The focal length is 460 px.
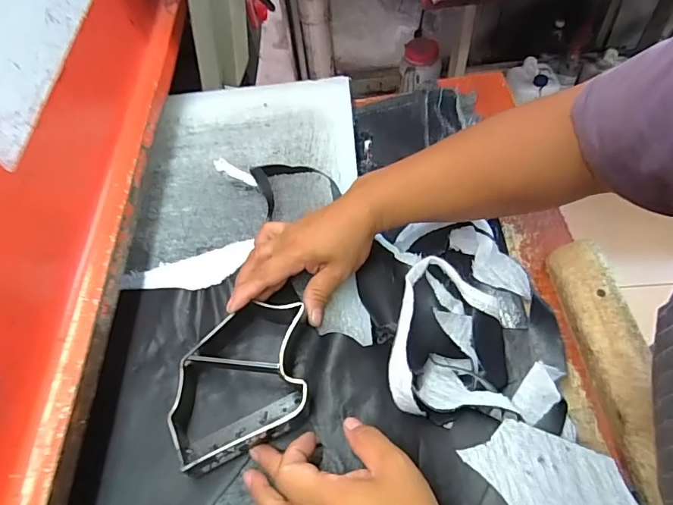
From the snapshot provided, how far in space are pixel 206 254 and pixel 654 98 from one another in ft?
1.305

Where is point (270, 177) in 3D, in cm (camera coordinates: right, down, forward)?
(-7.6, -8.7, 53.5)

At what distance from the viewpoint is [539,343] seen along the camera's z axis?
0.402 metres

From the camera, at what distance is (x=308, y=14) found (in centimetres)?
176.1

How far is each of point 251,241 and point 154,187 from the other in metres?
0.154

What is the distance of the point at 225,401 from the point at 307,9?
170.6 cm

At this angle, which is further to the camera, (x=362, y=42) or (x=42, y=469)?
(x=362, y=42)

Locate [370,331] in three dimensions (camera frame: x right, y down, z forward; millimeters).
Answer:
(31, 72, 420)

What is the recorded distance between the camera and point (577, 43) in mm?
1911

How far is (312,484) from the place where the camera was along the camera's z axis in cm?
30.4

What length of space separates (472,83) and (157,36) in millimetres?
411

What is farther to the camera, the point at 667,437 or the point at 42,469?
the point at 42,469

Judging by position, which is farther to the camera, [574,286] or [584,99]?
[574,286]

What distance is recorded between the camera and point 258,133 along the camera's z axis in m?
0.583

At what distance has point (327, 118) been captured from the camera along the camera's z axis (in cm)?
59.0

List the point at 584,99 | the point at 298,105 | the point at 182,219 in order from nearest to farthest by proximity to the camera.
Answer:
the point at 584,99
the point at 182,219
the point at 298,105

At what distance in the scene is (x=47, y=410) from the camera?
0.332m

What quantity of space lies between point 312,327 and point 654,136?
29.4 centimetres

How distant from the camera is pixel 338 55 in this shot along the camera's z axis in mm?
2047

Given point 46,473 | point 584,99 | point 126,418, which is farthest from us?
point 126,418

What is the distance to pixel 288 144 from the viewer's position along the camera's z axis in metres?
0.569

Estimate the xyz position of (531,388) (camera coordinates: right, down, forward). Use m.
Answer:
(0.158, 0.110, 0.375)

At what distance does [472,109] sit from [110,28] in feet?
1.467
